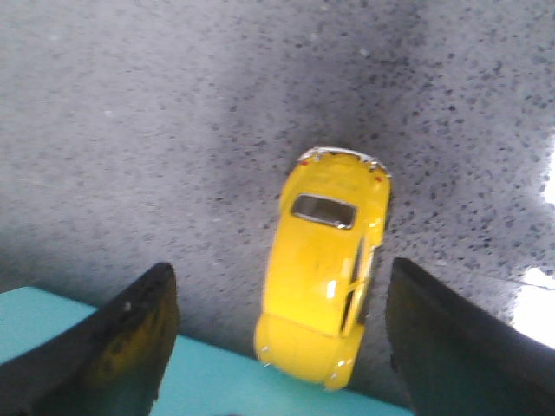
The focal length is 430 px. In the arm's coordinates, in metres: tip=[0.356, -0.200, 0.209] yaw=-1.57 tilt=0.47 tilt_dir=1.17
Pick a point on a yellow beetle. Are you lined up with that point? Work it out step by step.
Yellow beetle: pixel (334, 199)
Going straight down, the gripper lands at: (328, 261)
Offset right in the picture ≈ -0.002 m
Offset up in the picture ≈ 0.021 m
Picture right, in the arm's axes = (cos(yaw), sin(yaw)) = (cos(-1.57), sin(-1.57)) = (0.001, -1.000)
Picture up, in the arm's axes = (-sin(yaw), cos(yaw)) = (1.000, 0.001)
Move = offset right * picture right + offset up * picture up = -0.002 * (0.001, -1.000) + 0.021 * (1.000, 0.001) = (0.021, 0.002) m
Goal = tip + move = (0.356, -0.200) + (0.021, 0.002) = (0.377, -0.198) m
Distance to move = sqrt(0.021^2 + 0.002^2) = 0.021 m
Lined up (within 0.02 m)? 0.021 >= 0.02, so no
